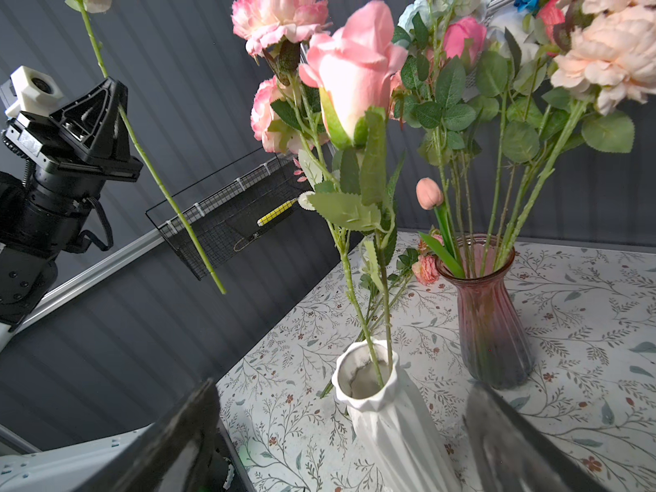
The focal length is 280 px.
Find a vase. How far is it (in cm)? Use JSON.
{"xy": [396, 431], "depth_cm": 25.7}
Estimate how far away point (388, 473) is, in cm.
28.6
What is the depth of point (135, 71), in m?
0.619
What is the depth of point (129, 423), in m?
0.671
